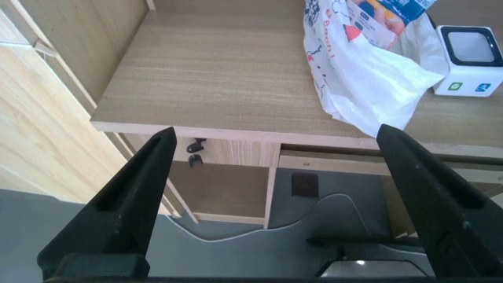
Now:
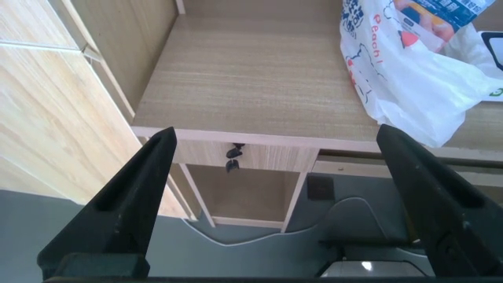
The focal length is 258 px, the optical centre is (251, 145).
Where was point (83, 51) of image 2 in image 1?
[34, 46]
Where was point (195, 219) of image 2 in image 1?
[178, 216]
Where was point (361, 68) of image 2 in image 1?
[320, 63]
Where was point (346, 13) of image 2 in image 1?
[307, 9]
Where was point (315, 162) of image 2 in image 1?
[279, 157]
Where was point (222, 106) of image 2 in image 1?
[181, 101]
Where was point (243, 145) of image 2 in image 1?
[204, 140]
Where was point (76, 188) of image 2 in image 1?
[56, 184]
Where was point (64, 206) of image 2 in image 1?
[48, 203]
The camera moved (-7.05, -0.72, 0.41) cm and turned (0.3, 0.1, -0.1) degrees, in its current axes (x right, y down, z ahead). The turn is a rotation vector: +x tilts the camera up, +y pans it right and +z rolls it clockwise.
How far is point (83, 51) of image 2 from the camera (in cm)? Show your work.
Match in image 1: (34, 46)
Lens distortion: small
With the camera's turn undone = (34, 46) rotated by (-0.3, -0.1, 0.1) degrees = (34, 47)
Disparity in x = 34 - 83 = -49 px
Pixels from centre = 34 - 251 = -217 px
Depth = (focal length · move right - pixels from centre · move ahead) / disparity = (258 · (-7.05) - (-217) · 0.41) / (-49) = (-1818.9 - (-88.97)) / (-49) = -1729.93 / (-49) = 35.3 cm
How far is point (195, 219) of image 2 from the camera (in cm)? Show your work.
Match in image 1: (178, 216)
Lens distortion: small
With the camera's turn undone = (178, 216) rotated by (-0.3, -0.1, 0.1) degrees = (177, 217)
Disparity in x = 177 - 195 = -18 px
Pixels from centre = 177 - 251 = -74 px
Depth = (focal length · move right - pixels from centre · move ahead) / disparity = (258 · (-7.05) - (-74) · 0.41) / (-18) = (-1818.9 - (-30.34)) / (-18) = -1788.56 / (-18) = 99.4 cm
